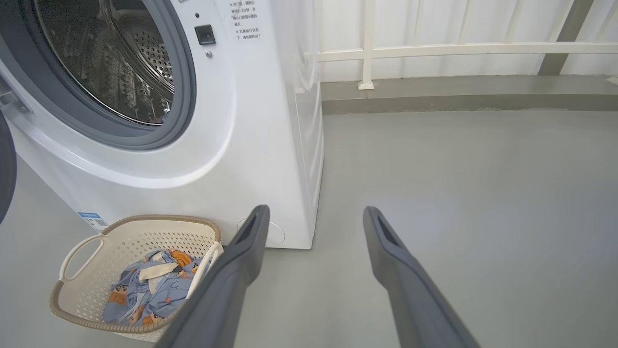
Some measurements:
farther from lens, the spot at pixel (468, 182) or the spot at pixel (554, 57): spot at pixel (554, 57)
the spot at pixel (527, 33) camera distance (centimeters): 89.0
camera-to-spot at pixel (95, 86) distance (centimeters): 44.9
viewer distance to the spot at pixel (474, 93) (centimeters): 96.1
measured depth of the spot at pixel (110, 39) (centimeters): 50.7
